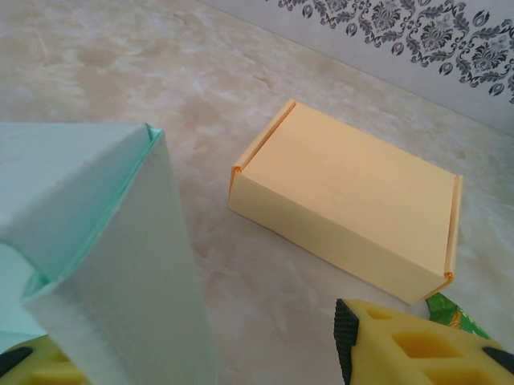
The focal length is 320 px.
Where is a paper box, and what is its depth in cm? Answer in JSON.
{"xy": [370, 208], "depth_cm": 20.9}
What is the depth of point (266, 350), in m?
0.18
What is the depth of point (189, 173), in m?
0.25
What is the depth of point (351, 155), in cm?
23.8
